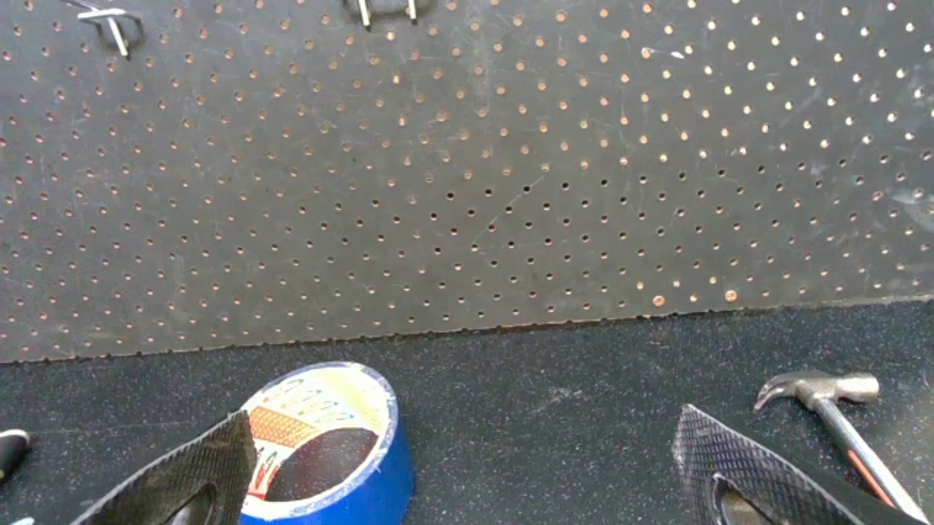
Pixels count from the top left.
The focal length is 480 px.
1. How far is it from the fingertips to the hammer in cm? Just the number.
25.6
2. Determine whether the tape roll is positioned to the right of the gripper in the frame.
no
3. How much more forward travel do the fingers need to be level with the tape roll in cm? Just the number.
6.5
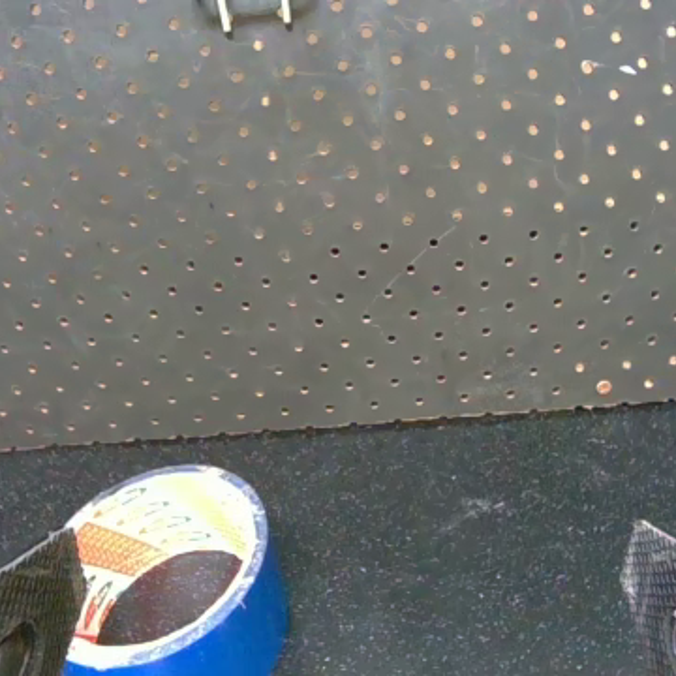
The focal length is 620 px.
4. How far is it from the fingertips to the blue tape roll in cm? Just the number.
13.4
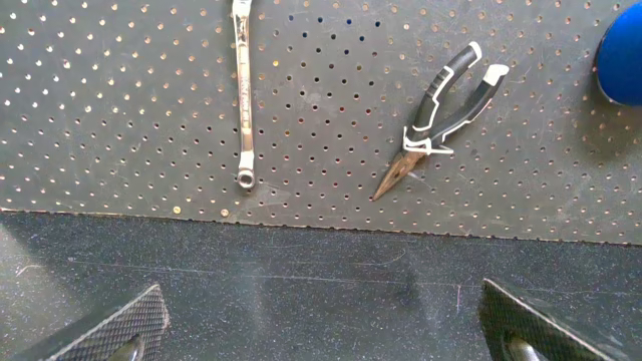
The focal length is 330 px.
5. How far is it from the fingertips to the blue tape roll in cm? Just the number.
35.2
